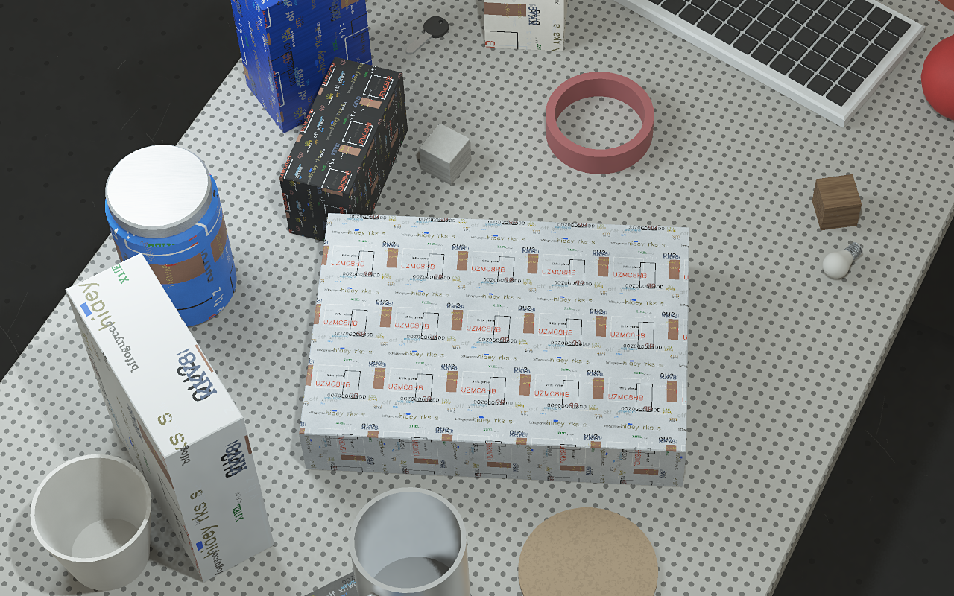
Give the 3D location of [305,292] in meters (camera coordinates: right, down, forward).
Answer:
(-0.140, -0.005, 1.684)

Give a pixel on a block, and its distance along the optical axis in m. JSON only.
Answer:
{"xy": [445, 153], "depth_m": 1.719}

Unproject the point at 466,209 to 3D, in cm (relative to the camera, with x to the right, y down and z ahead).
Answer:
(-0.9, -7.4, 172.5)

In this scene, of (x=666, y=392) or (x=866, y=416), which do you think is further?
(x=866, y=416)

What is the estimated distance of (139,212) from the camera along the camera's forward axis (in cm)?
156.1

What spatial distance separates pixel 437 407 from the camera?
1556 millimetres

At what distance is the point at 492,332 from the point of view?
5.221 feet

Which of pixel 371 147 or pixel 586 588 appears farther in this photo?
pixel 371 147

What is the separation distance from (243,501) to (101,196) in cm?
123.0

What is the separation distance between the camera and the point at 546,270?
5.321 ft

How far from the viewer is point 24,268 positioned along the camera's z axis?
2.58m

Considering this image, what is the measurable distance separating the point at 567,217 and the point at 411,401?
24.8 cm

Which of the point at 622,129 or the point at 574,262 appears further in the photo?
the point at 622,129

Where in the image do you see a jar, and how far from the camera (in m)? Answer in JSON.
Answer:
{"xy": [174, 227], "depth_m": 1.556}

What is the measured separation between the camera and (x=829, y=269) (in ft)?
5.46

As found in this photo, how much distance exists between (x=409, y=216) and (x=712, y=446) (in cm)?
30.2

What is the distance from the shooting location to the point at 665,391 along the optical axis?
1558 millimetres

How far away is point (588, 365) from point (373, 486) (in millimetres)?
189

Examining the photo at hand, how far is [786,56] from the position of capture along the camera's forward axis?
5.866ft
